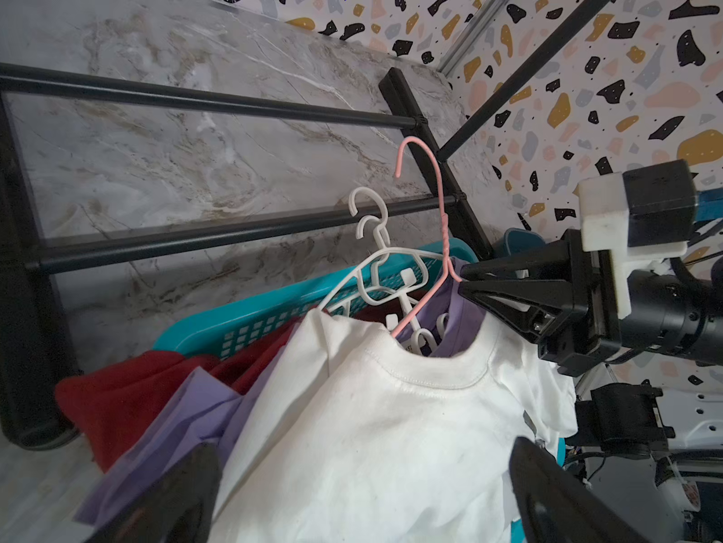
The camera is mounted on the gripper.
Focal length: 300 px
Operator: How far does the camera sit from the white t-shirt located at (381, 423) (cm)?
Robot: 18.6 centimeters
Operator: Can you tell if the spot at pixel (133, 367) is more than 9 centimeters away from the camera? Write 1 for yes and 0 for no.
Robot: 1
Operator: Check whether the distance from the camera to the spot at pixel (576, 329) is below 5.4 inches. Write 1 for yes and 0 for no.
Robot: 0
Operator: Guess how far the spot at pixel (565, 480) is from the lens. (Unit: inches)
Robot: 2.8 inches
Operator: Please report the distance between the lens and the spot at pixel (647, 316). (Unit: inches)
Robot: 8.3 inches
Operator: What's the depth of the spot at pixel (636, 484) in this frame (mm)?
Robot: 578 millimeters
